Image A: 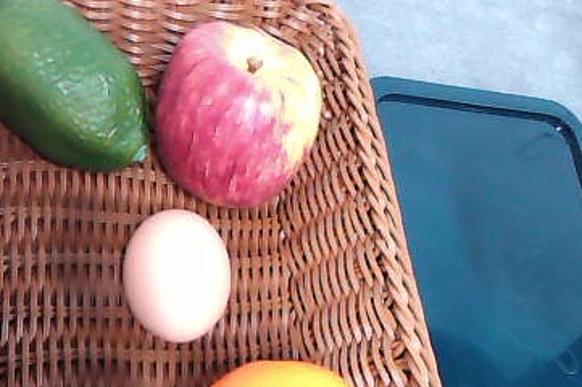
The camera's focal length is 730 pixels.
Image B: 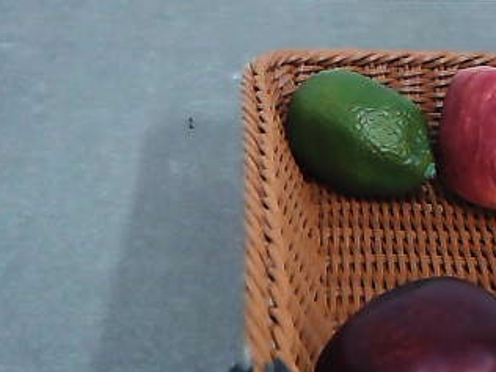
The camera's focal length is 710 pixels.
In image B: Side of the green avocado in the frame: right.
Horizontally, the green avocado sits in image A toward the left.
